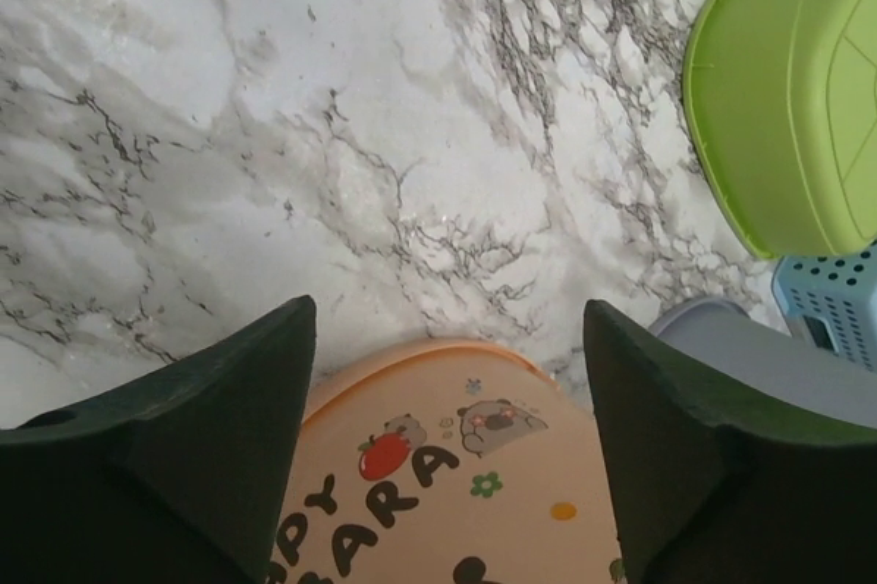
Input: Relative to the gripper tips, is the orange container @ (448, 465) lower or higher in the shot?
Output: lower
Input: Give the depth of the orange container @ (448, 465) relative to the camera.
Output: 21.7 cm
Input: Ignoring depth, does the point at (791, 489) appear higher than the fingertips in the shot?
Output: no
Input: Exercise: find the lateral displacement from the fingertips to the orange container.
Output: left 0.3 cm
